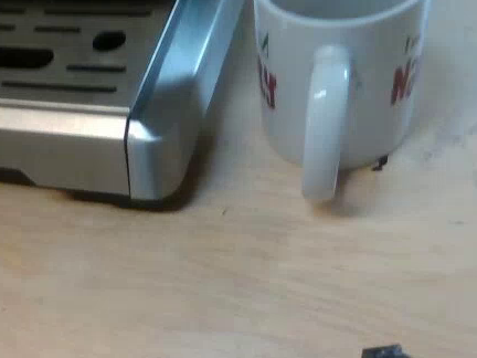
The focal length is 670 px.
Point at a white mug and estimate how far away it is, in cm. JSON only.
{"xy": [334, 71], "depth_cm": 29.3}
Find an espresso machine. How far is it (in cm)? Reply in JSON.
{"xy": [13, 126], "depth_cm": 35.3}
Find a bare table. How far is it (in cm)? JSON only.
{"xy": [124, 336], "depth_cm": 32.9}
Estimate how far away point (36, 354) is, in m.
0.331
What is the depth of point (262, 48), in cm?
33.1
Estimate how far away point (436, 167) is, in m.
0.357
